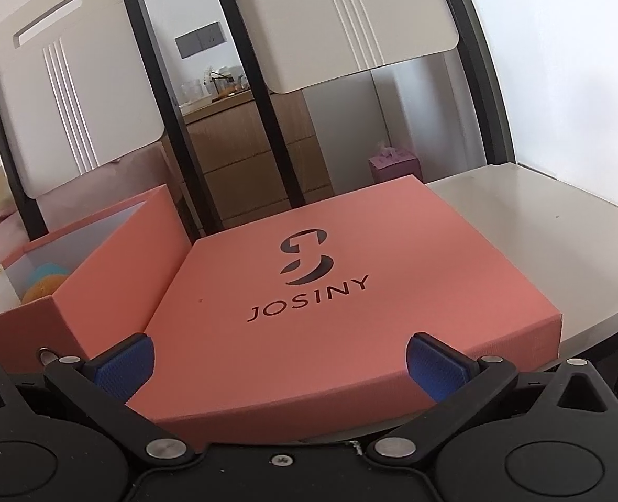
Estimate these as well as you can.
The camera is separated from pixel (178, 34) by 1153 mm.
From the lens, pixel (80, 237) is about 517 mm away.
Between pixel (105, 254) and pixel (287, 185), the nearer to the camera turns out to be pixel (105, 254).
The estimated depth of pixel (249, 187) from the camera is 1009 mm.
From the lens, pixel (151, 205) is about 433 mm away.
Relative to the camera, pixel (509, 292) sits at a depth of 218 mm.
